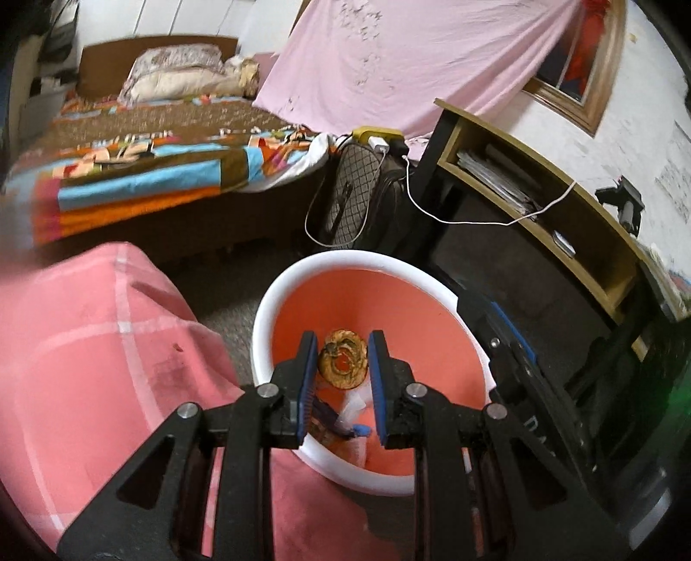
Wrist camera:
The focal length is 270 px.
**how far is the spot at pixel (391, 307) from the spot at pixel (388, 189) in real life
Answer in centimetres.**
42.0cm

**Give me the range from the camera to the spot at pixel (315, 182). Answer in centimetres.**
73.7cm

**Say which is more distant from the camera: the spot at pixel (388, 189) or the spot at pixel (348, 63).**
The spot at pixel (348, 63)

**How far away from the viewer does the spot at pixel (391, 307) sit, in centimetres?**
35.4cm

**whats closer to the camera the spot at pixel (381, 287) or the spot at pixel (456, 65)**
The spot at pixel (381, 287)

